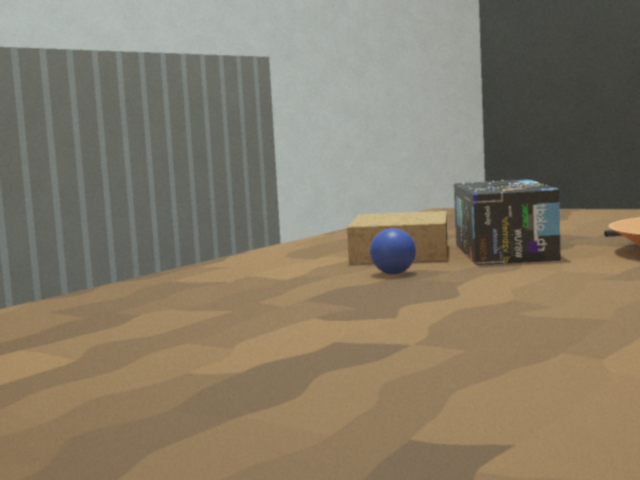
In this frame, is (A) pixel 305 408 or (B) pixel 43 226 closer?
(A) pixel 305 408

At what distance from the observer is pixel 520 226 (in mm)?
835

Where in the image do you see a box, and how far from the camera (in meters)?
[507, 221], 0.835 meters

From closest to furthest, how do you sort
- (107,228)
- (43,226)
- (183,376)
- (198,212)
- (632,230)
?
1. (183,376)
2. (632,230)
3. (43,226)
4. (107,228)
5. (198,212)

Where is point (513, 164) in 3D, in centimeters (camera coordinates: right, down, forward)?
(31.1, -12.1, 150.9)

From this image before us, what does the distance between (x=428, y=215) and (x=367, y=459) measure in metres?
0.573

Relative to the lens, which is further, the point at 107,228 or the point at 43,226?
the point at 107,228

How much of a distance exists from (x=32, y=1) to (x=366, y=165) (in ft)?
4.806

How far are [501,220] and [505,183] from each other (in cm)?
10.0

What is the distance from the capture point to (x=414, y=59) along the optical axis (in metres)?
3.981

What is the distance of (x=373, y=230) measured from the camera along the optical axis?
0.875m

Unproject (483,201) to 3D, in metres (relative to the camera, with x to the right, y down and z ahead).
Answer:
(0.145, -0.034, 0.833)

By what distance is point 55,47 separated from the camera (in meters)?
3.179

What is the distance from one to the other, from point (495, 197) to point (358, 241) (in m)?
0.134

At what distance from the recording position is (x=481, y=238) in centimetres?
83.7

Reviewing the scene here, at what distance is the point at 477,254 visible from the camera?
0.839 meters

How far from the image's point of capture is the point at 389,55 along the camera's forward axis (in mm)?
3911

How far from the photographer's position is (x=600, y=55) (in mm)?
1407
